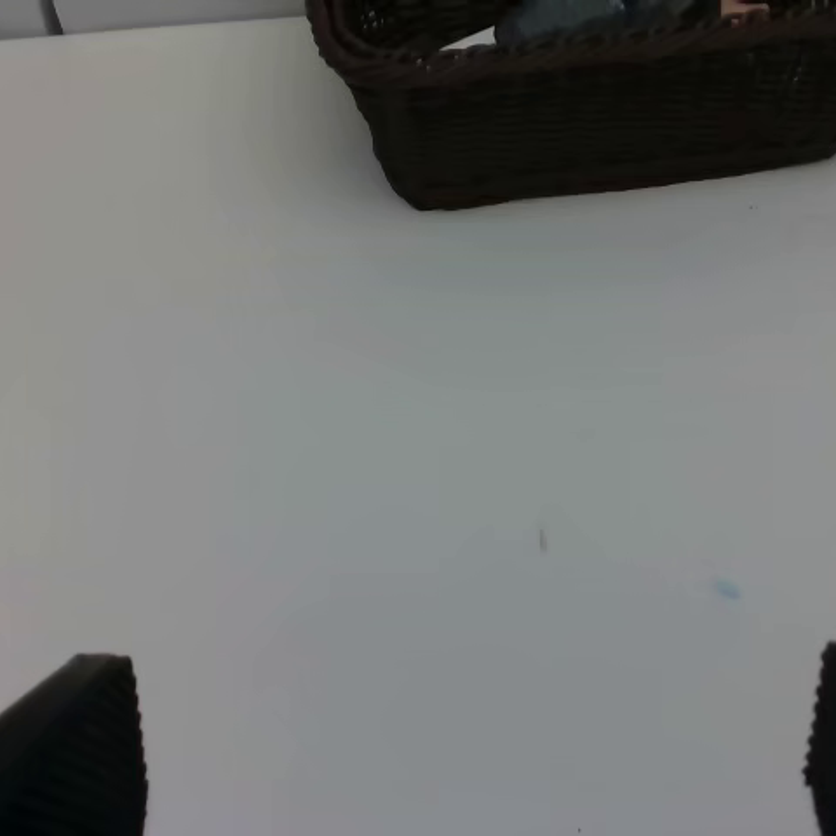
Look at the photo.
**Question:** What's the fingertip-to-target distance if the target is the dark basket at (476, 126)? Answer in a sentence.
**Answer:** Distance from the claw tips to the dark basket at (476, 126) is estimated at 35.9 cm.

